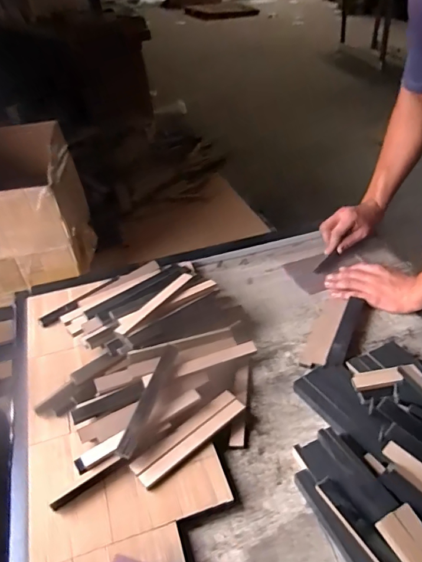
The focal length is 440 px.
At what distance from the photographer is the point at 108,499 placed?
544 millimetres

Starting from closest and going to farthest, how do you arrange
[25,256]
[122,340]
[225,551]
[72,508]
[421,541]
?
1. [421,541]
2. [225,551]
3. [72,508]
4. [122,340]
5. [25,256]

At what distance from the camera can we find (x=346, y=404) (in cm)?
61.6

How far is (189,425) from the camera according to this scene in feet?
2.00

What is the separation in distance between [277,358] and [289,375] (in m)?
0.04

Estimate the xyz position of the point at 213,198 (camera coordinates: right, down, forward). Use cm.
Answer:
(1.8, -30.2, 172.3)

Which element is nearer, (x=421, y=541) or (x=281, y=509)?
(x=421, y=541)

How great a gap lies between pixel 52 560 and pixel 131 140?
5.839ft

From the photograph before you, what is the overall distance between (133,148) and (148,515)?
5.641 feet

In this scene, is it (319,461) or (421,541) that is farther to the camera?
(319,461)

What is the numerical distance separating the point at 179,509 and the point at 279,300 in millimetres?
451

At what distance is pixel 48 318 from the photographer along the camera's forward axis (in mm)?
829

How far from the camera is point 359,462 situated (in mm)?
527

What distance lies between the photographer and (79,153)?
6.490 ft

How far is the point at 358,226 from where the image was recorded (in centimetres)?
91.9

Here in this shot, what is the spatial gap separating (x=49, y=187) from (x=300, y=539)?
970mm

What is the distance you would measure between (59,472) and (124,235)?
3.653ft

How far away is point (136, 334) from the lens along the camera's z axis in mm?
690

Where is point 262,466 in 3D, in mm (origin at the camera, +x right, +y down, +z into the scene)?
(73, 257, 578)

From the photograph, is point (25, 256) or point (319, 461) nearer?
point (319, 461)

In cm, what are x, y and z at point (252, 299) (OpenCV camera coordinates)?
(8.6, 4.3, 87.6)

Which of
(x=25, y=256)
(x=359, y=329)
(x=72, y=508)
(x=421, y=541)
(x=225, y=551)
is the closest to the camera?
(x=421, y=541)

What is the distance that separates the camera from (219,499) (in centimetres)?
52.5
